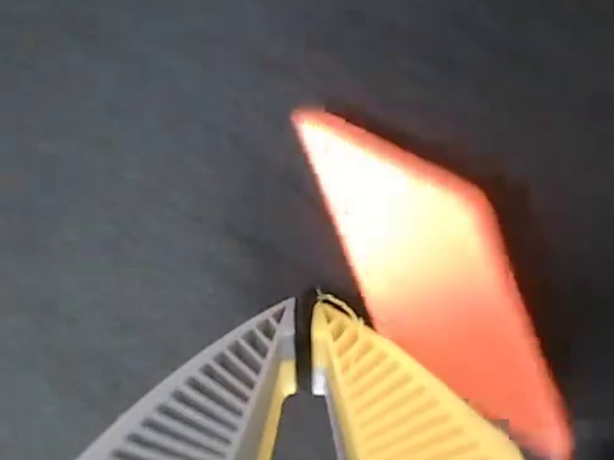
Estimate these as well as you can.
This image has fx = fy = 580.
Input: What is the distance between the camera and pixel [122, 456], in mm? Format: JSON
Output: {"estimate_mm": 86}
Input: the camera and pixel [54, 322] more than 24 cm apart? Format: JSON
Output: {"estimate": false}
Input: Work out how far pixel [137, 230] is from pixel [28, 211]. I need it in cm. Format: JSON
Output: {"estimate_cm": 2.7}
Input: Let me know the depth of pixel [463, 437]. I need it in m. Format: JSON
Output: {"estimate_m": 0.088}
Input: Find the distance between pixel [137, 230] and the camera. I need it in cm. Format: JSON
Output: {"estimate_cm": 12.5}
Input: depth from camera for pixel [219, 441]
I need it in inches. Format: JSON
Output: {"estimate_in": 3.5}
